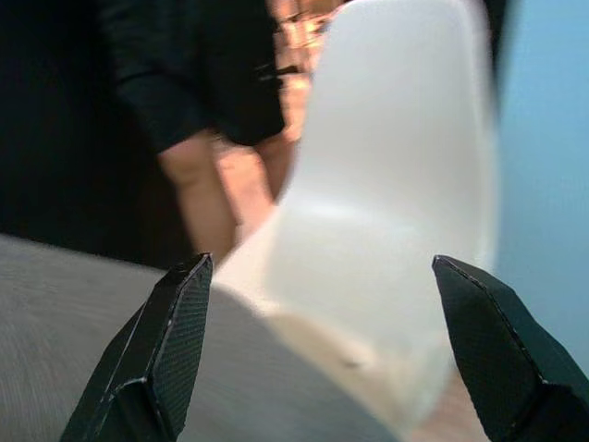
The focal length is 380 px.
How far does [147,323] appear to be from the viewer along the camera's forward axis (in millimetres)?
79

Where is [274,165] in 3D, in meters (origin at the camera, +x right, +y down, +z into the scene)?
(-0.049, -0.136, 0.914)

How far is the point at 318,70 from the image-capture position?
1.917ft

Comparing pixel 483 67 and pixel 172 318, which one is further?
pixel 483 67

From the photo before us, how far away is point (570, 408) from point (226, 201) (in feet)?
2.961

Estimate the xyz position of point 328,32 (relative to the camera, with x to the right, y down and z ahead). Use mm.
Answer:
(51, -278, 553)

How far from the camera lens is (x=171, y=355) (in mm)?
77

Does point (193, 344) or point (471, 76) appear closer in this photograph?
point (193, 344)

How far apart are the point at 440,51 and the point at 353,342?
0.390 m

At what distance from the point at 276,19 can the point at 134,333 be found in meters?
0.848

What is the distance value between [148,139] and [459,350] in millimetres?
819

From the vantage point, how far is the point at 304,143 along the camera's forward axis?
65.9 centimetres

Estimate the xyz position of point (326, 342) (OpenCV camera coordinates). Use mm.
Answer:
(45, 168, 523)

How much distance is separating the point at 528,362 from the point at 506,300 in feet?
0.046

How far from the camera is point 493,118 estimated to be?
0.465 meters

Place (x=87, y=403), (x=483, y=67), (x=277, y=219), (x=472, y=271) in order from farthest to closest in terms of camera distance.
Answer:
(x=277, y=219)
(x=483, y=67)
(x=472, y=271)
(x=87, y=403)

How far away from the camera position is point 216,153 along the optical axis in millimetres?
903

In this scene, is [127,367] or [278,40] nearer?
[127,367]

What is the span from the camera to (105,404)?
64mm

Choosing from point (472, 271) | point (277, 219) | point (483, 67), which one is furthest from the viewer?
point (277, 219)

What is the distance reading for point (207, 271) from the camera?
5.94 inches

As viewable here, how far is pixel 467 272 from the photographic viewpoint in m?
0.097
